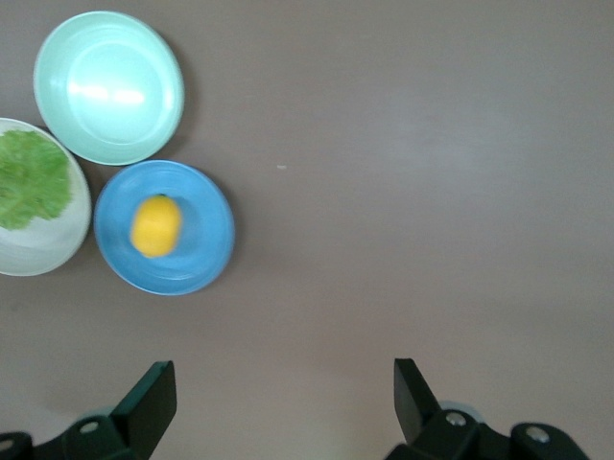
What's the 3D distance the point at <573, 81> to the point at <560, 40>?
approx. 5.8 centimeters
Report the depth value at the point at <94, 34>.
approx. 49.2 centimeters
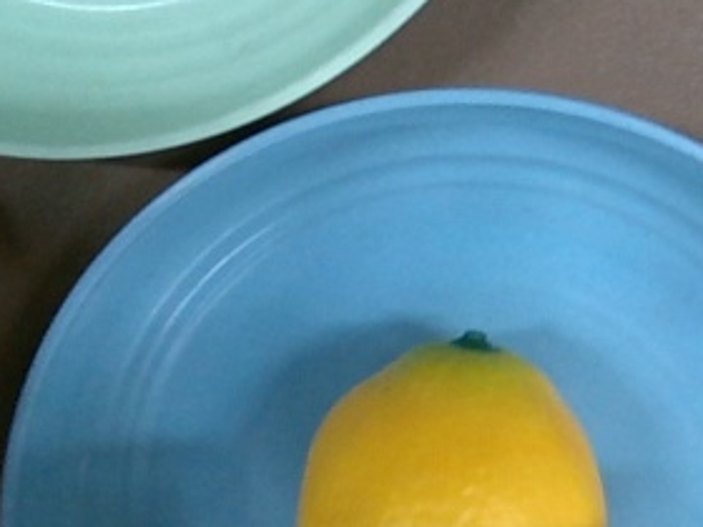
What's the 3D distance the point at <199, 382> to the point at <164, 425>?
approx. 1.2 centimeters
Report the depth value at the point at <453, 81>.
approx. 20.9 centimeters
